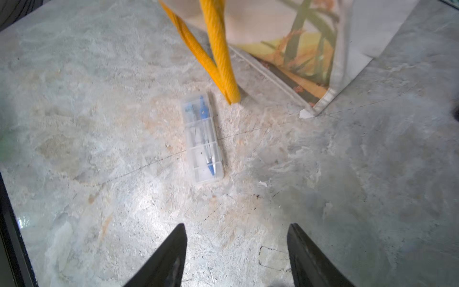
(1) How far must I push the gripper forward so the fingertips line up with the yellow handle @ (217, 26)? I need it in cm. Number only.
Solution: 6.4
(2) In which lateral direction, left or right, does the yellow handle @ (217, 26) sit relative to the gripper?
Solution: left
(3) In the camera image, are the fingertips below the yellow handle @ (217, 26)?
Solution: yes
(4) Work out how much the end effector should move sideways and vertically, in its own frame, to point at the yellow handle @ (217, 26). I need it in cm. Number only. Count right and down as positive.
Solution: -1.2, -10.4
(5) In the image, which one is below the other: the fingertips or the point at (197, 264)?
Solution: the point at (197, 264)
